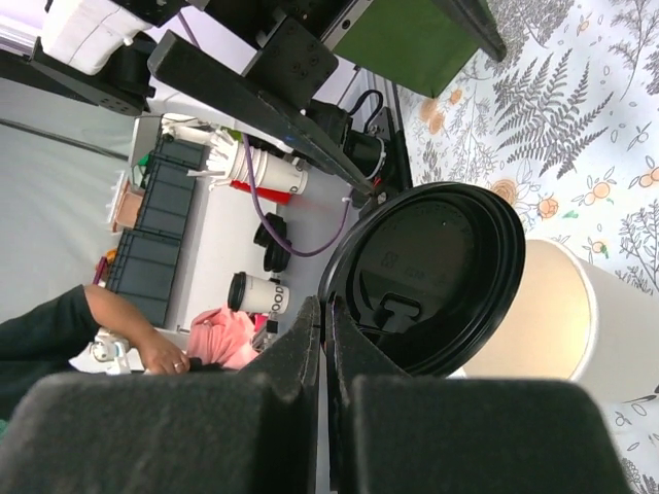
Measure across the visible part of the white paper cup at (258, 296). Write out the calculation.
Actual size ≈ 7.3 cm
Opposite edges: (255, 312), (262, 279)
Size in the image = √((262 − 255)² + (312 − 279)²) = 34 px
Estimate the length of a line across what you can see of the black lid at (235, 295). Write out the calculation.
Actual size ≈ 8.2 cm
Opposite edges: (233, 310), (240, 272)
Size in the image = √((240 − 233)² + (310 − 272)²) = 39 px
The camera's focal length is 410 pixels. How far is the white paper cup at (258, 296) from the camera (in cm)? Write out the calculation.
Depth = focal length × actual size ÷ size in the image = 410 × 7.3 ÷ 34 = 88.0 cm
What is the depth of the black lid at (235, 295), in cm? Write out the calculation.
Depth = focal length × actual size ÷ size in the image = 410 × 8.2 ÷ 39 = 86.2 cm
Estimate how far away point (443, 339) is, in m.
0.176
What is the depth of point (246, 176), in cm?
93.1
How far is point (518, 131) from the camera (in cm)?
38.3
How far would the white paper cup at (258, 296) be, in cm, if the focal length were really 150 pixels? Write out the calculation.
Depth = focal length × actual size ÷ size in the image = 150 × 7.3 ÷ 34 = 32.2 cm
